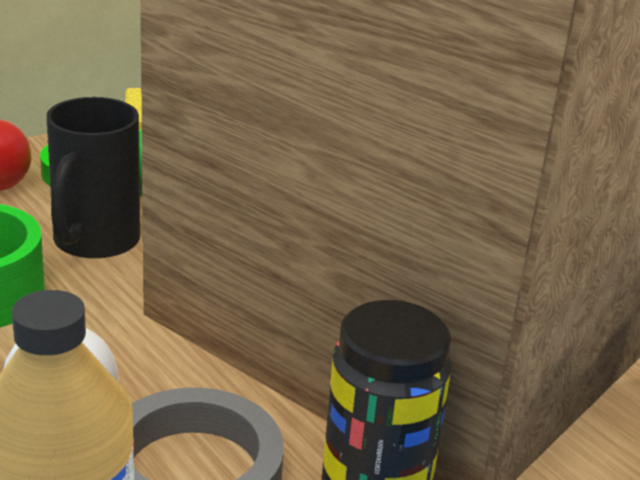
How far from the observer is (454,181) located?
0.580 meters

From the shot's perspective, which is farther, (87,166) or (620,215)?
(87,166)

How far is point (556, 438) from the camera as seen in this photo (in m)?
0.714

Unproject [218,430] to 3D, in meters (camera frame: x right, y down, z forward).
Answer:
(-0.062, 0.116, 0.693)

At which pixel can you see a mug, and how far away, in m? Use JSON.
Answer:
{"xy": [94, 176], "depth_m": 0.823}

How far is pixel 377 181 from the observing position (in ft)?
2.015

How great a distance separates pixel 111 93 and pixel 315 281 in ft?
1.998

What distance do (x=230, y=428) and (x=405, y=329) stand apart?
154 mm

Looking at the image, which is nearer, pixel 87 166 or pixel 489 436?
pixel 489 436

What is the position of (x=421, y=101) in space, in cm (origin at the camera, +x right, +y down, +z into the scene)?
(5.1, -7.0, 57.5)

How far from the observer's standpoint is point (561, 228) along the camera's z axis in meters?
0.583

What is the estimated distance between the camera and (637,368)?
78.7 centimetres

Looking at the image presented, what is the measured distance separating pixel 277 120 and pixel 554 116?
0.176m

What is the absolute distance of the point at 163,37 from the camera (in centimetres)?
68.2

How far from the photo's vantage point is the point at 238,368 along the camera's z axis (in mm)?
753

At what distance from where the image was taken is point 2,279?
75.8cm

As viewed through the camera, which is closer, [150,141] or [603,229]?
[603,229]

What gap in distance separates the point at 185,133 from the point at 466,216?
8.04 inches
